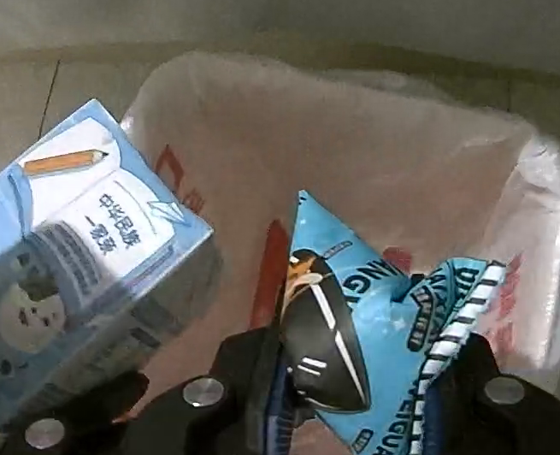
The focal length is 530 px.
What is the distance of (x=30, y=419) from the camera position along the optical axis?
0.401 ft

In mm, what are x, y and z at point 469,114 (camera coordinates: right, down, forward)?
(86, -51, 224)

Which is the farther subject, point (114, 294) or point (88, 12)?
point (88, 12)

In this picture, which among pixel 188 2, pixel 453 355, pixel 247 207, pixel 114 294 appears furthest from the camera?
pixel 247 207

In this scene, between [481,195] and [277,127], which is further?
[277,127]

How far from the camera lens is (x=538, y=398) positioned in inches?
2.82

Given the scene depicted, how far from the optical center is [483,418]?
74 millimetres

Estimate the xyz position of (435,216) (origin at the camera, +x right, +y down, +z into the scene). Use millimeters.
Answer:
(103, -6, 341)

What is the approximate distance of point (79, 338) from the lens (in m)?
0.123

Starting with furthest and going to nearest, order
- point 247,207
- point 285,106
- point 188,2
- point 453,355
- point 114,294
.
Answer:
1. point 247,207
2. point 285,106
3. point 188,2
4. point 114,294
5. point 453,355

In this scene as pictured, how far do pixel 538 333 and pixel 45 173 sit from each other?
7.98 inches

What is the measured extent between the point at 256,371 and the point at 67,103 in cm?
54.2

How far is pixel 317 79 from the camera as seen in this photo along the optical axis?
0.790ft

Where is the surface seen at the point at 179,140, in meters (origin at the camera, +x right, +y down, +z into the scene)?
(-0.059, -0.049, 0.297)

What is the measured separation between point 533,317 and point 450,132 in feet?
0.311

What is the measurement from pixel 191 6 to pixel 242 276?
8.98 inches

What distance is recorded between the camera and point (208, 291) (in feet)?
0.497

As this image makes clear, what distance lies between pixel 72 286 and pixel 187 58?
16.4 centimetres

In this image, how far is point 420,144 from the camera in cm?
25.3

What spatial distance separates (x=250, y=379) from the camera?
3.45 inches

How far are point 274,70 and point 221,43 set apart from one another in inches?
2.36

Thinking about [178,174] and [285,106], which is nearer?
[285,106]

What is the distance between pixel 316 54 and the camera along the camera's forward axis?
0.282 metres
